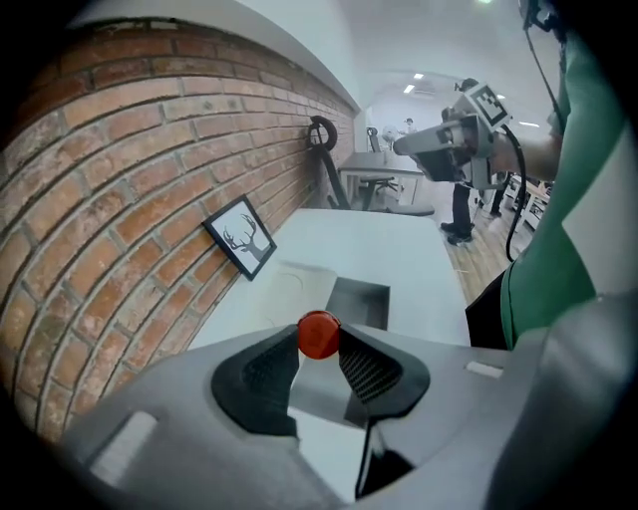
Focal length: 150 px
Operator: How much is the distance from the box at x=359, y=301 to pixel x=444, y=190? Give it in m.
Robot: About 2.552 meters, straight-line.
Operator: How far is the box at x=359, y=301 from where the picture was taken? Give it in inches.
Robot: The camera is 12.3 inches from the box at x=359, y=301.
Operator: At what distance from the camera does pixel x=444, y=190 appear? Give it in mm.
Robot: Estimated at 1796 millimeters.
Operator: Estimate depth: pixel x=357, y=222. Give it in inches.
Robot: Looks like 22.1 inches.
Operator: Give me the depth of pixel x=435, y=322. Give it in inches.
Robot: Close to 10.1 inches.
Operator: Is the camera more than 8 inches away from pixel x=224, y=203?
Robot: yes
